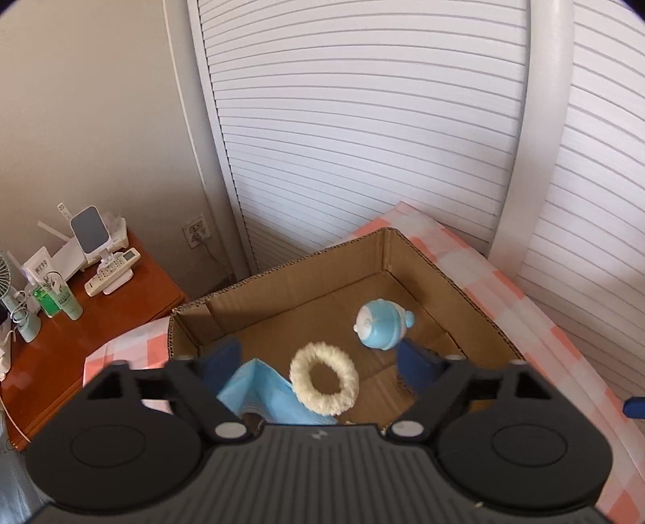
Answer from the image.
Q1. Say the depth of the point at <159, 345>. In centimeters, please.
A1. 32.5 cm

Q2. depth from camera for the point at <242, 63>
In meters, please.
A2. 0.534 m

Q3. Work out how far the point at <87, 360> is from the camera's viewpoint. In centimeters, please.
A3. 30.9 cm

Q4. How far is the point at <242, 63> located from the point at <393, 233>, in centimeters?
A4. 53.3 cm

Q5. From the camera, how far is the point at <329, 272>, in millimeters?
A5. 331 mm

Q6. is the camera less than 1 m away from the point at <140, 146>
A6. yes

